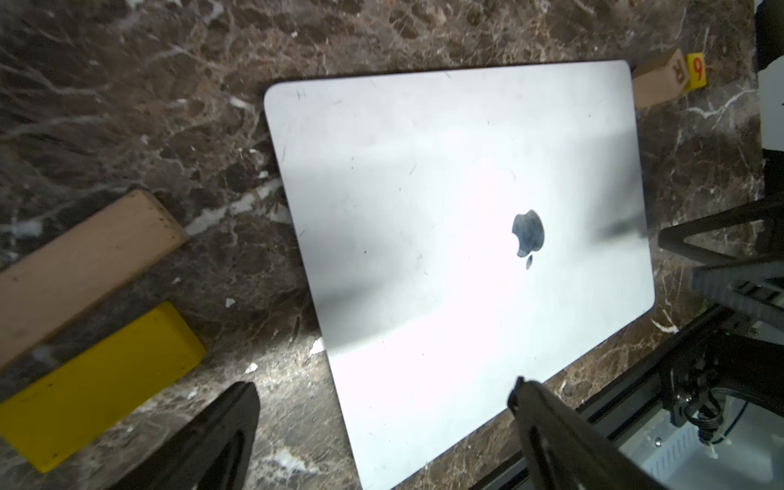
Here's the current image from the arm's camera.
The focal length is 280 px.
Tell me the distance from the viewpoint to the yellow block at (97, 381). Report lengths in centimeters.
That's 10.7 cm.

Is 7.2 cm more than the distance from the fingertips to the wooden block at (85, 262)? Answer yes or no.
No

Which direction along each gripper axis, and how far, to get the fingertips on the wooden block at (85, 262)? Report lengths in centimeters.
It's 11.5 cm left, 3.2 cm up and 2.8 cm forward.

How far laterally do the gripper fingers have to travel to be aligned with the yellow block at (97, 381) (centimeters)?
11.2 cm left, more or less.

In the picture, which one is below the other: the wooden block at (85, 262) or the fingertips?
In the picture, the fingertips are below the wooden block at (85, 262).

